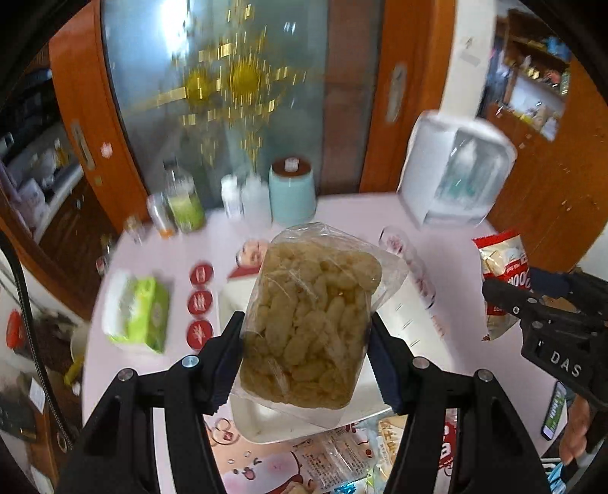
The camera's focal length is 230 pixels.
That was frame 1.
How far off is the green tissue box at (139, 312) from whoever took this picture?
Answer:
322 mm
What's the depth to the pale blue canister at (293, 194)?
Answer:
472 mm
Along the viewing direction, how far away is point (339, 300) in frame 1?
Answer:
98 mm
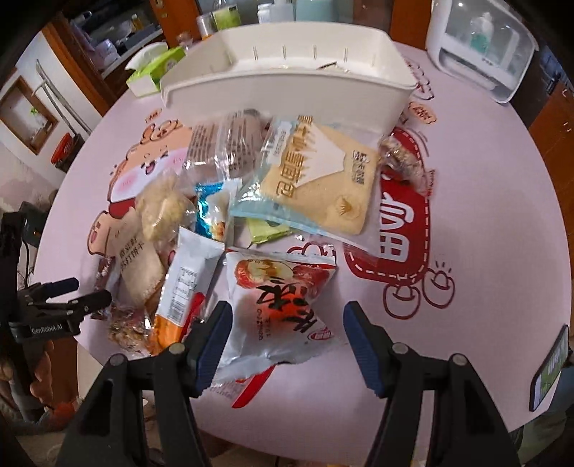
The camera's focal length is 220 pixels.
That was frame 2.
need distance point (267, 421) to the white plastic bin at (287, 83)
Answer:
324 mm
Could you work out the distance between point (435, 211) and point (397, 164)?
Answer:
69 mm
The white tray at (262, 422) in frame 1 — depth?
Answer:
283 mm
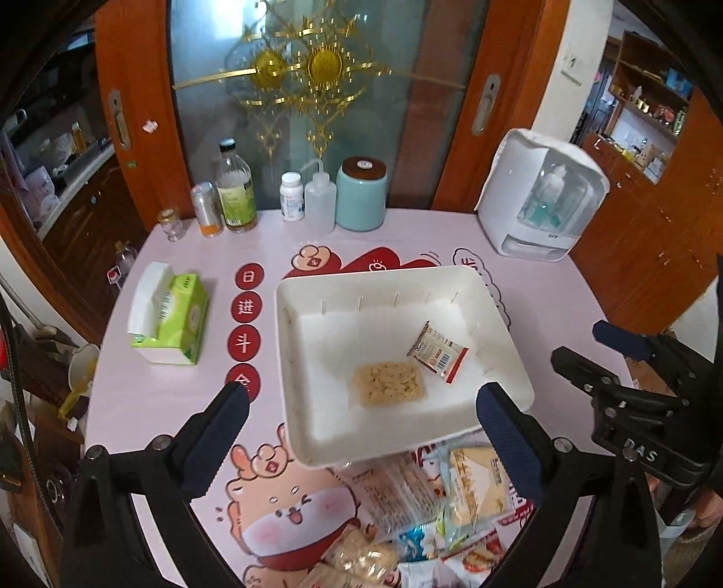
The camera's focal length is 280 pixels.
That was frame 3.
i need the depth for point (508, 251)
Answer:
575 mm
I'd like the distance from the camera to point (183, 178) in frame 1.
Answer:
437 mm
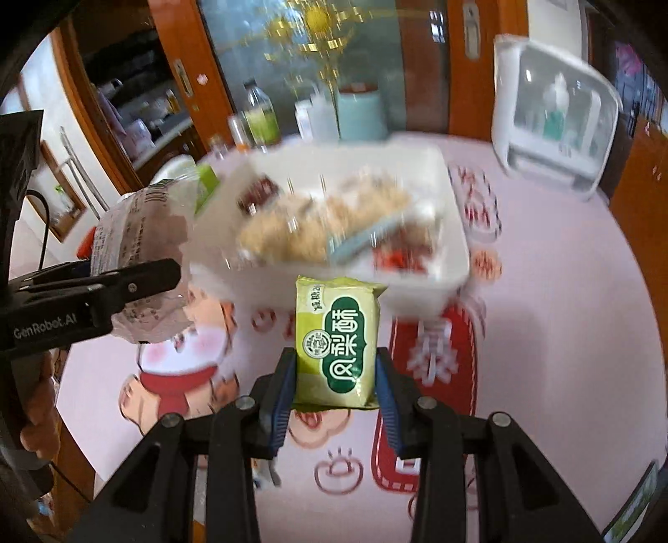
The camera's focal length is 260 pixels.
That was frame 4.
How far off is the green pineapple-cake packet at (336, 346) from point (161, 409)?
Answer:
283 mm
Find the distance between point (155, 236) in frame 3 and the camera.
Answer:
515 mm
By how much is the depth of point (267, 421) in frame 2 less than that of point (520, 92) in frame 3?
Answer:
242 mm
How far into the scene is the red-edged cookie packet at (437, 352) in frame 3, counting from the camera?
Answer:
410 mm
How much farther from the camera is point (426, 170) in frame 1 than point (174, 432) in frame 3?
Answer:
149 mm
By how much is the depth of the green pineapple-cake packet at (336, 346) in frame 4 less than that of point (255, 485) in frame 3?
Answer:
173 mm
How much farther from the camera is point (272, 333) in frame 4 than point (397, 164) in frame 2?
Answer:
98 mm
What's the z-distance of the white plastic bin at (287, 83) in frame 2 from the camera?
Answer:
178 mm
